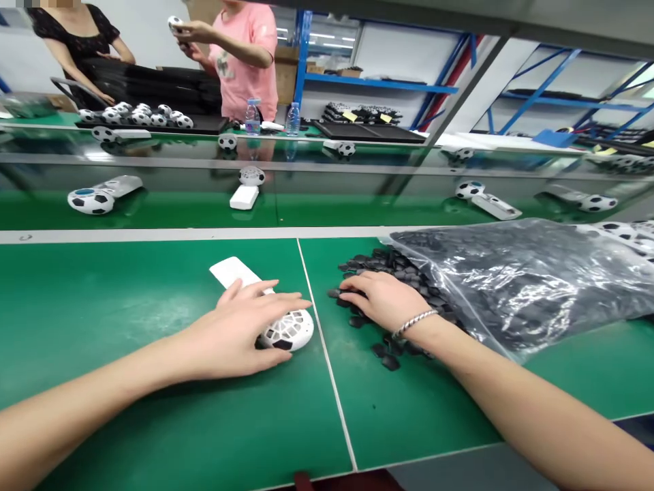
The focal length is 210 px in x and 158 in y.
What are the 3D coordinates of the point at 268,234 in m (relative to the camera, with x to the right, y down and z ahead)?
(-0.111, -0.028, 0.389)

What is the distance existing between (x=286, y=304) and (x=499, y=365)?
20.2cm

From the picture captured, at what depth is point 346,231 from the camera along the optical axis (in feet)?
1.439

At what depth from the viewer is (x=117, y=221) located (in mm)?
380

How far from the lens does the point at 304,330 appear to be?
0.222 m

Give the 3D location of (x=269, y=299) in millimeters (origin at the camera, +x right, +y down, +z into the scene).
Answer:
(-63, 78, 223)

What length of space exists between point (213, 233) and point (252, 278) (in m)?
0.165

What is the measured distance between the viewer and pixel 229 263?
0.284m

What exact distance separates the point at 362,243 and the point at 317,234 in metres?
0.087

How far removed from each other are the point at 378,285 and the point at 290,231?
0.732ft

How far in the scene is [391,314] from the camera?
24.4 centimetres

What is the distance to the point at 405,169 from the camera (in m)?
2.110

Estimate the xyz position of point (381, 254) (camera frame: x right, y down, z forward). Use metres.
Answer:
(0.095, 0.021, 0.408)

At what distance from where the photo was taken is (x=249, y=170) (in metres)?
0.487

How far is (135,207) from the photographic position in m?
0.425

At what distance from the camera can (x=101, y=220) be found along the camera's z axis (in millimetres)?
368
